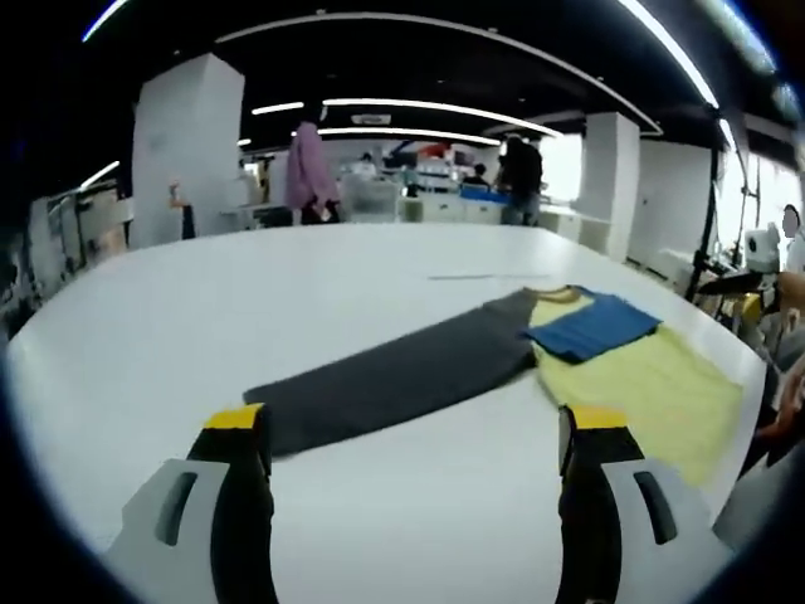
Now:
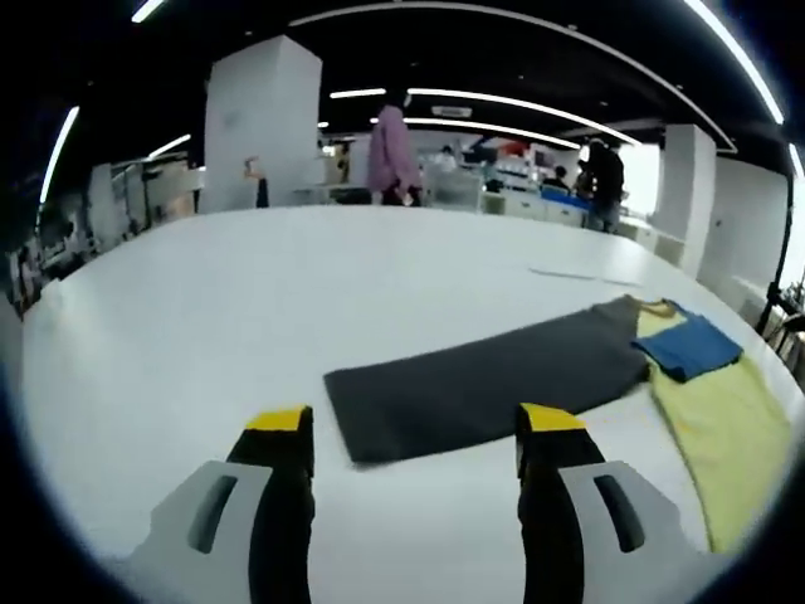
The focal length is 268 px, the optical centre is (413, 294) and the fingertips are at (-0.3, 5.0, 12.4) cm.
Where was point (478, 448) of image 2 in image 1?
[362, 439]
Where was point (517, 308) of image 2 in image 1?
[421, 311]
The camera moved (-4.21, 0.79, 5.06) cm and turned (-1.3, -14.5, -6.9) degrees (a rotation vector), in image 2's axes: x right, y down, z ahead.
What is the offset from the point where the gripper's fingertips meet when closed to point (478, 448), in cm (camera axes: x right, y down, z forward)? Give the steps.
In image 1: (362, 439)
Lens distortion: too large to triangulate
Depth ≈ 14.8 cm
Right of the camera ≈ 4.2 cm
Down from the camera ≈ 9.9 cm
Offset = (right, down, depth) - fingertips = (4.2, 9.9, 14.8) - (-0.3, 5.0, 12.4) = (4.5, 4.9, 2.4) cm
Between the fingers? no
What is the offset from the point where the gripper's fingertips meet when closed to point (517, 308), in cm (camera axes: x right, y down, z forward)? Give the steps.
In image 1: (421, 311)
Lens distortion: too large to triangulate
Depth ≈ 31.5 cm
Right of the camera ≈ 12.9 cm
Down from the camera ≈ 1.8 cm
Offset = (right, down, depth) - fingertips = (12.9, 1.8, 31.5) - (-0.3, 5.0, 12.4) = (13.2, -3.2, 19.1) cm
Between the fingers? no
